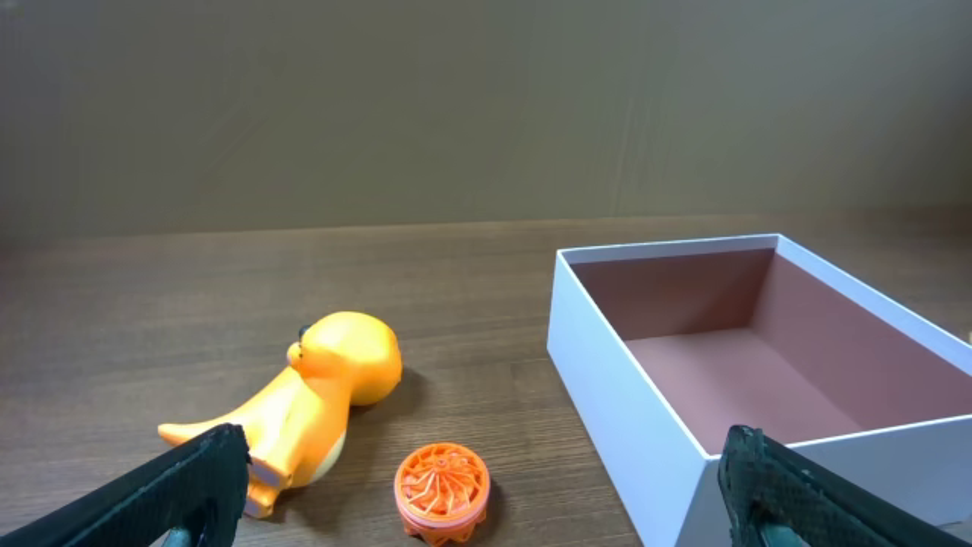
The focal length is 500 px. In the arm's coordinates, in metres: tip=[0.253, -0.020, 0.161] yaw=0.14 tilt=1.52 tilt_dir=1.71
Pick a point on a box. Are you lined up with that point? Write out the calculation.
Box: pixel (624, 411)
Going straight down, the gripper lands: below the image
Offset right in the image ~ 0.077 m
Offset up in the image ~ 0.131 m
Image right, in the arm's axes = (cos(yaw), sin(yaw)) = (cos(0.14), sin(0.14)) = (0.990, 0.140)
Image up, in the arm's axes = (-sin(yaw), cos(yaw)) = (-0.140, 0.990)
Move = offset right * image right + offset up * image up = 0.077 * (0.990, 0.140) + 0.131 * (-0.140, 0.990) = (0.058, 0.140) m
New position = tip + move = (0.253, -0.020) + (0.058, 0.140) = (0.311, 0.120) m
Length of the move = sqrt(0.058**2 + 0.140**2) = 0.152 m
Lined up (within 0.02 m)? 0.152 >= 0.02, so no
